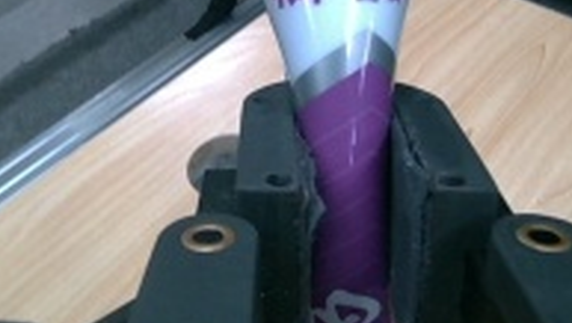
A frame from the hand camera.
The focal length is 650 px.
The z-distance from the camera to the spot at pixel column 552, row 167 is 36.9 centimeters.
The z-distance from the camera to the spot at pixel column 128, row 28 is 144.9 centimeters.
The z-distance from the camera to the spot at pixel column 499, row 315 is 7.5 centimeters.
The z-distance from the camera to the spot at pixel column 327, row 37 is 9.4 centimeters.
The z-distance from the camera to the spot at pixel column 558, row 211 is 35.0 centimeters.
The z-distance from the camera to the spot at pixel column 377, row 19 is 9.3 centimeters.
